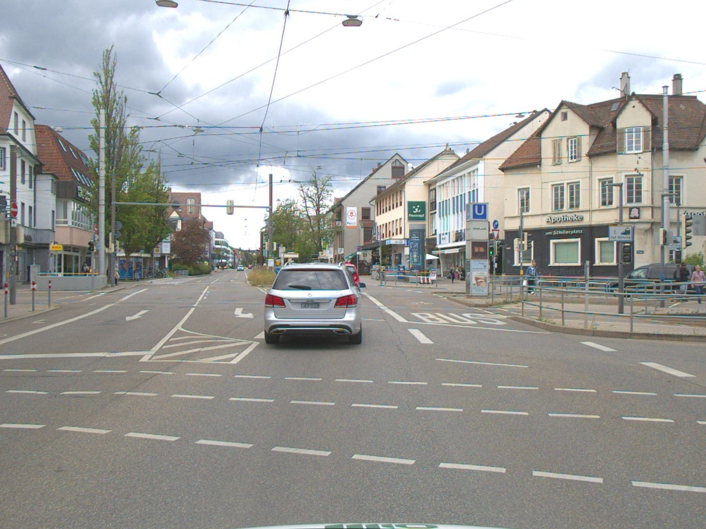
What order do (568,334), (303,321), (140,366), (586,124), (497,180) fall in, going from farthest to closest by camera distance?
(497,180) > (586,124) > (568,334) > (303,321) > (140,366)

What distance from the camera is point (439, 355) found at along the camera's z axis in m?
11.9

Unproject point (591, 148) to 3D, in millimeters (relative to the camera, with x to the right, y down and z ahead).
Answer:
(16462, -7647, 49318)

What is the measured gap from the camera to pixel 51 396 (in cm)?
818

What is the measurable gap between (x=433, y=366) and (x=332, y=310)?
2.40 meters

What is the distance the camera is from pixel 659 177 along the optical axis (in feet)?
154

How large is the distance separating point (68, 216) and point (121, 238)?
8.89 meters

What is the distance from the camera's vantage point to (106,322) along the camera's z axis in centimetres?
1950

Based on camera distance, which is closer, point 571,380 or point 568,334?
point 571,380

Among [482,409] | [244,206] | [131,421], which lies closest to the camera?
[131,421]

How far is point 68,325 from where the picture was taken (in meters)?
18.6

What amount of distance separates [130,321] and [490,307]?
41.4 ft

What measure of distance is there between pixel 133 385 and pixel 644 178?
145ft

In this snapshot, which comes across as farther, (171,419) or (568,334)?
(568,334)

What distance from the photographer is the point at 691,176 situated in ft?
155

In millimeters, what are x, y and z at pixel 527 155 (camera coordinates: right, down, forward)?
(13186, -7862, 54157)

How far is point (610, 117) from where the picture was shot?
49917 millimetres

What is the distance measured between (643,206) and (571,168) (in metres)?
6.00

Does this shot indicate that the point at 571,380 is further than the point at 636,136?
No

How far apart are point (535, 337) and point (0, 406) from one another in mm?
10723

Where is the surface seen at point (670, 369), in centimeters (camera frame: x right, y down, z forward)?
(475, 149, 1073)

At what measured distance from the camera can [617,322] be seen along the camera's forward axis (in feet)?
61.5

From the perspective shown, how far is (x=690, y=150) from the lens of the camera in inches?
1861
